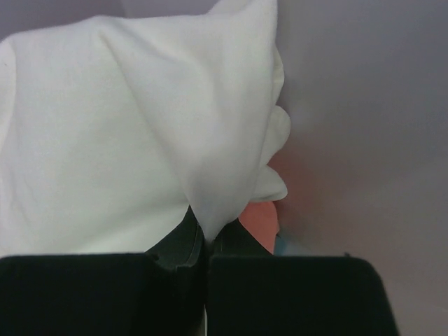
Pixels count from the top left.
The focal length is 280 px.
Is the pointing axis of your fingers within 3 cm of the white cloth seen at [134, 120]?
no
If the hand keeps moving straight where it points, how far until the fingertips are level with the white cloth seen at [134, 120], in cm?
4.5
